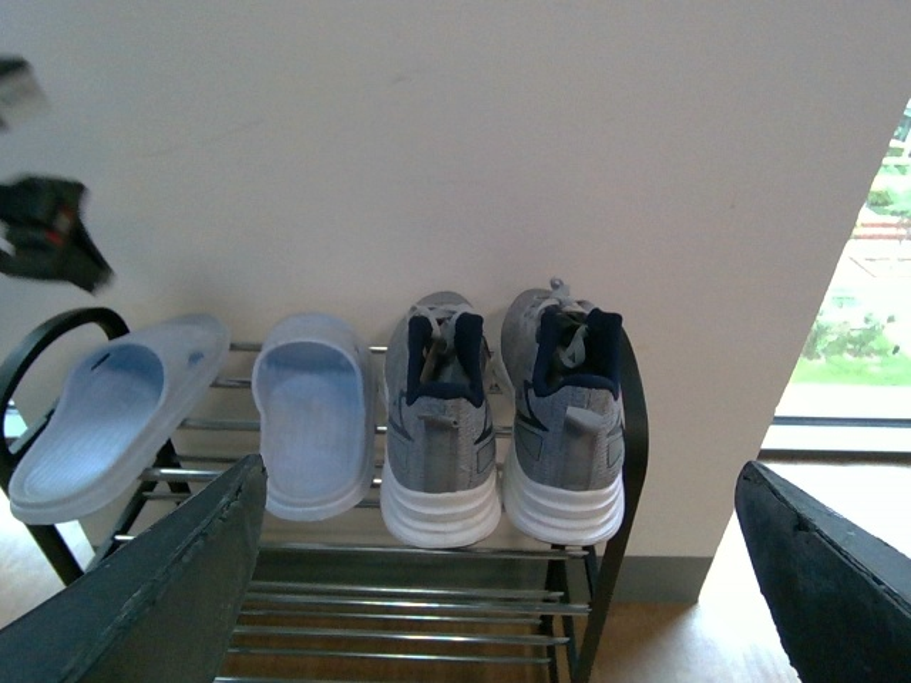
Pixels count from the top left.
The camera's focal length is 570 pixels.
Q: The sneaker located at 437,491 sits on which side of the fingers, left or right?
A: left
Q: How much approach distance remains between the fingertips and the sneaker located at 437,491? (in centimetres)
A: 20 cm
